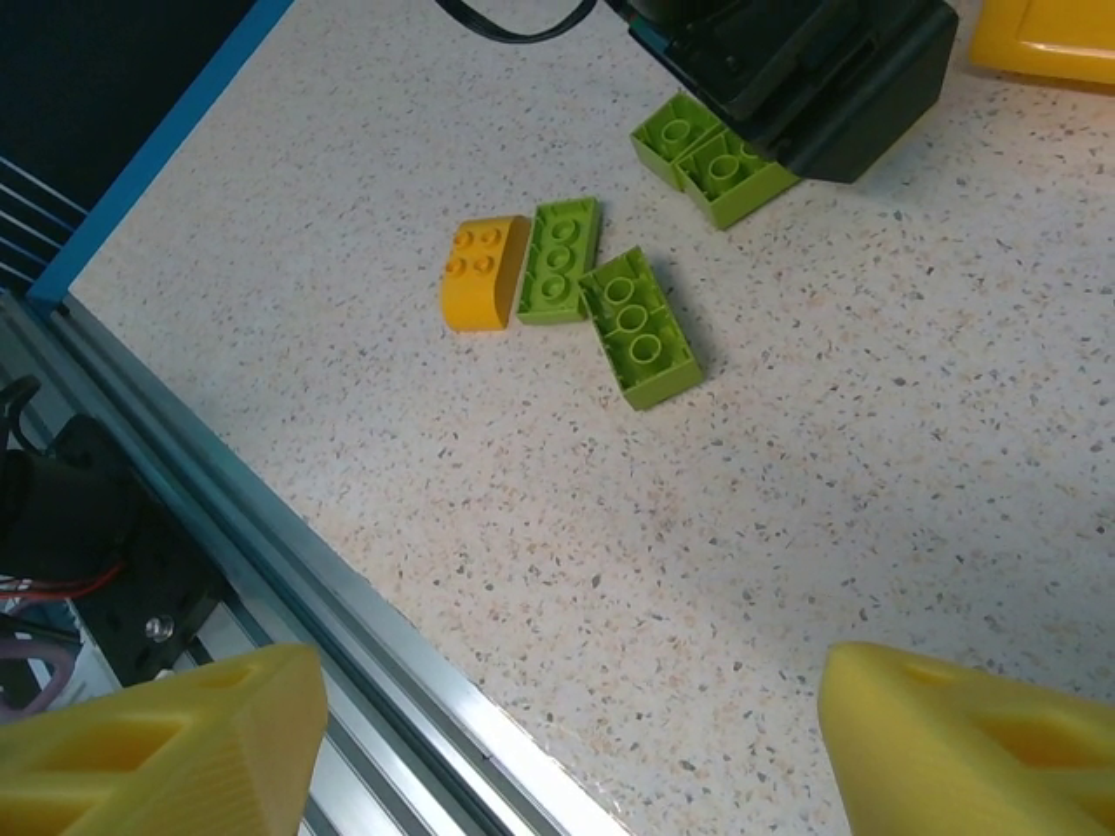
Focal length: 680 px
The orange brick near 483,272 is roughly 4cm across.
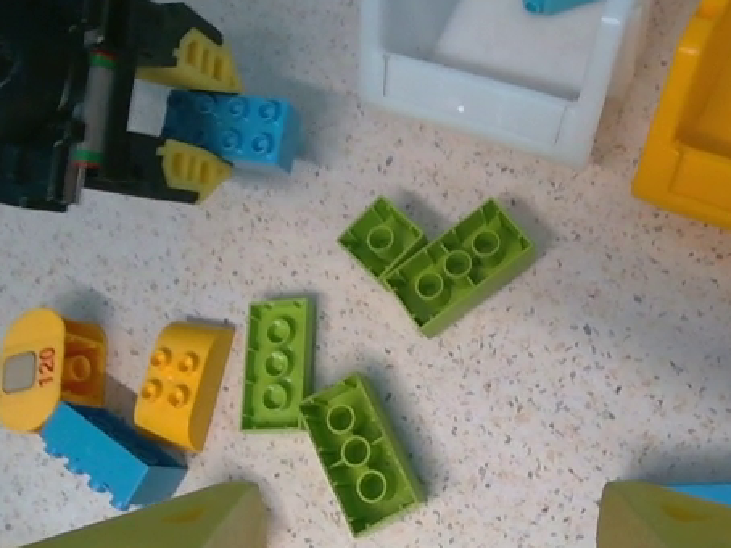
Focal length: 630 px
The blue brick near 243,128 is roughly 3cm across.
